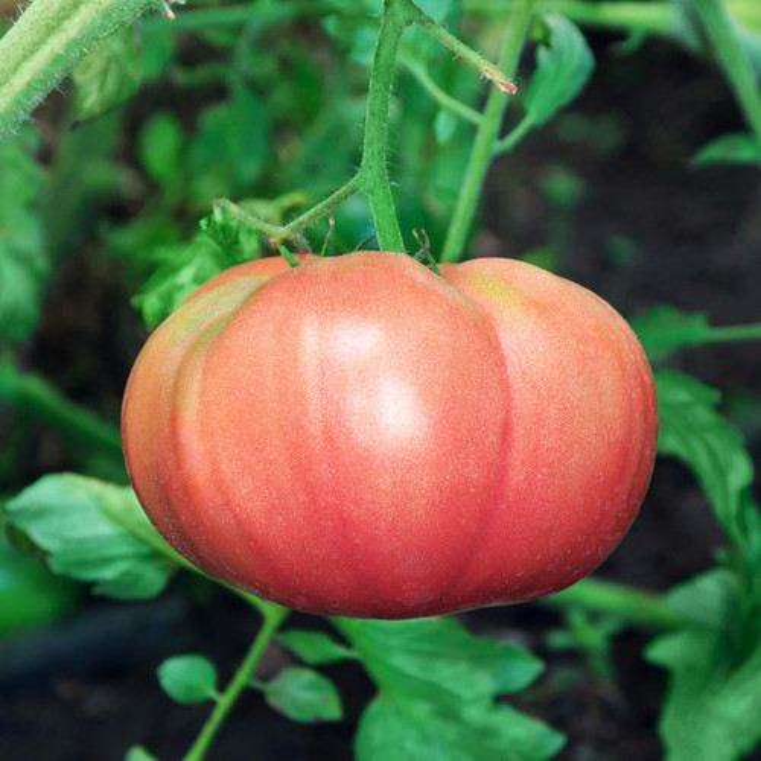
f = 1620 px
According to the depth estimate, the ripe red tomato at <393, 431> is 31 centimeters from the camera.
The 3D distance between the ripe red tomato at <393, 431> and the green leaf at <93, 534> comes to 13 centimeters.
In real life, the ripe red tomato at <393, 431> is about 10 centimeters long.
